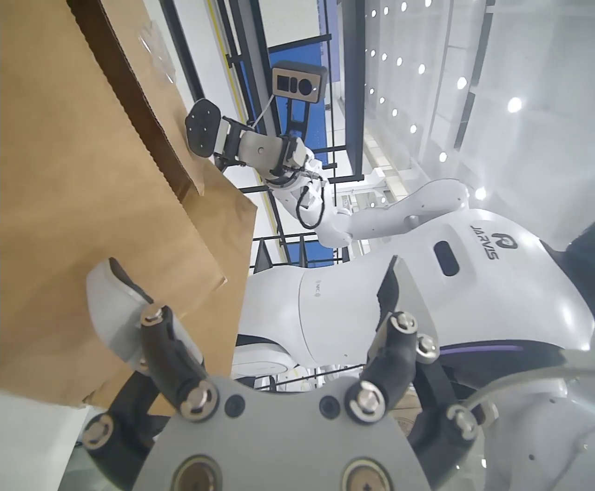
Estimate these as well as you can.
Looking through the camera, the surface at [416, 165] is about 4620 millimeters away.
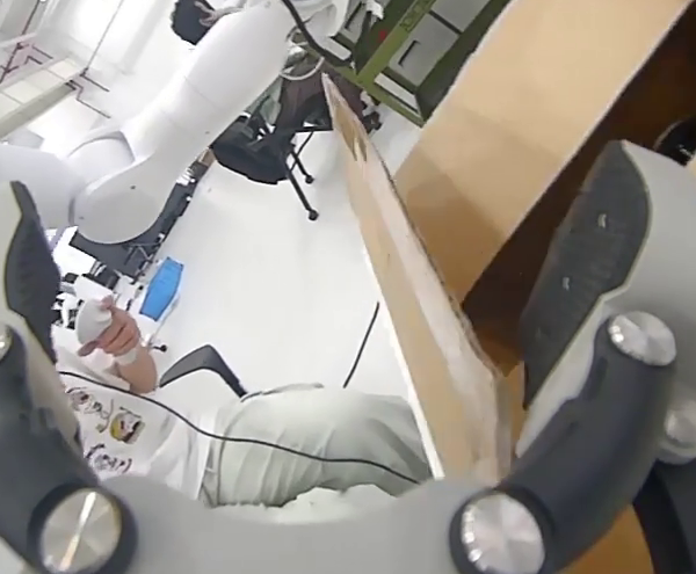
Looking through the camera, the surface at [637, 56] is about 265 millimeters away.
